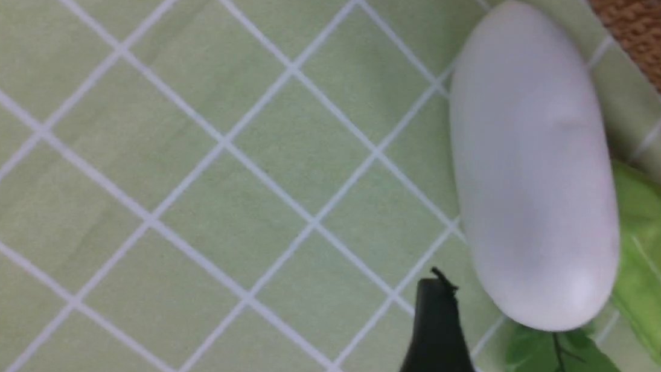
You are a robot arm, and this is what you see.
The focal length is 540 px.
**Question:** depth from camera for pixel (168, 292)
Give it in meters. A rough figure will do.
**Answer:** About 0.21 meters.

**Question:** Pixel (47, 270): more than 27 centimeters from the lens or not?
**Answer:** No.

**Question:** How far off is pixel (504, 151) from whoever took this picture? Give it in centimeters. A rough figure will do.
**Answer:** About 18 centimeters.

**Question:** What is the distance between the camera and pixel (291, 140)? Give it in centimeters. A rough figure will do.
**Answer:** About 21 centimeters.

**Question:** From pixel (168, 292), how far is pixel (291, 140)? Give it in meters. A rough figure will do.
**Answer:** About 0.07 meters.

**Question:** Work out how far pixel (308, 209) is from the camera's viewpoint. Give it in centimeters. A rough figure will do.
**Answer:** About 22 centimeters.

